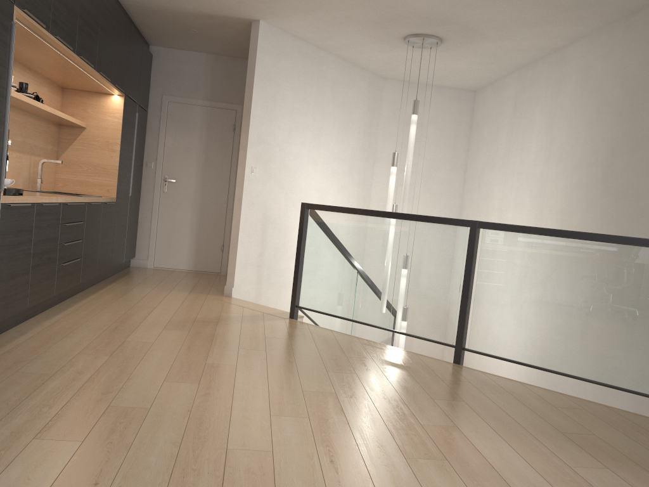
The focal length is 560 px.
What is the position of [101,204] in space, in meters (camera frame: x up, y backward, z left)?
(0.36, -5.21, 2.07)

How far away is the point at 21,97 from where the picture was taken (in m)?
4.06

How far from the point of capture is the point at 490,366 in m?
6.09

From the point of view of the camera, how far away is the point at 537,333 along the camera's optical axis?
3592 mm

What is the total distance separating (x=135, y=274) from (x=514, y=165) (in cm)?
435

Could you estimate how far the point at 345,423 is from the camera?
8.52 ft

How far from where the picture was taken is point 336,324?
211 inches

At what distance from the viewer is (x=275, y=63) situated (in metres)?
5.63

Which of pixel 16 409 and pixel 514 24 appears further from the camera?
pixel 514 24

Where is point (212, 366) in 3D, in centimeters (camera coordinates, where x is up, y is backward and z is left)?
(-71, -323, 64)

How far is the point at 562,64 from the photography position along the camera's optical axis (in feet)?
17.1

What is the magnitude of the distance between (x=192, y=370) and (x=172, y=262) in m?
4.11

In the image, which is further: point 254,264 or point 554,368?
point 254,264

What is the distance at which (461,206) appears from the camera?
743 cm

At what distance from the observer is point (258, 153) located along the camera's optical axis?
5.60m

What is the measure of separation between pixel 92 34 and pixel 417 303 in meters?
3.30

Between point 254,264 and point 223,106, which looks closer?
point 254,264

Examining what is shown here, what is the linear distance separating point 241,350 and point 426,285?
140 cm

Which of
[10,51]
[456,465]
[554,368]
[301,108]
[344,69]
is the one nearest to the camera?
[456,465]

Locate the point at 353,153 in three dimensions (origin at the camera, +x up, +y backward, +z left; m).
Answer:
(1.10, -6.86, -0.36)

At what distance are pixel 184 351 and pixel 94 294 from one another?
1.89m

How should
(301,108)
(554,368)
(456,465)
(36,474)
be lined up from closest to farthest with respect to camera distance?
(36,474)
(456,465)
(554,368)
(301,108)

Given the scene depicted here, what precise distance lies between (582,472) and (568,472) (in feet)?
0.22
